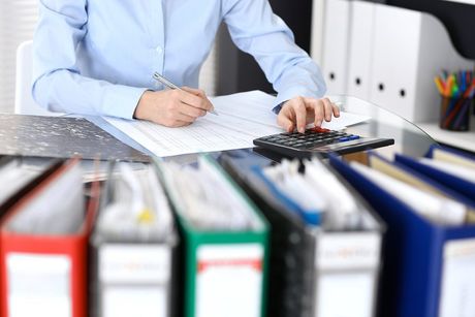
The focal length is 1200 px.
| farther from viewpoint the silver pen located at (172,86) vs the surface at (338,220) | The silver pen located at (172,86) |
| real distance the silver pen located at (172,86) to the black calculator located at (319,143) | 0.29 m |
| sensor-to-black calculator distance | 1.54 m |
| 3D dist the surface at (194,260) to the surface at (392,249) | 0.20 m |
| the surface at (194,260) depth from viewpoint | 1.08 m |
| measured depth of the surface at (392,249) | 1.14 m |
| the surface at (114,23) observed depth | 1.88 m |
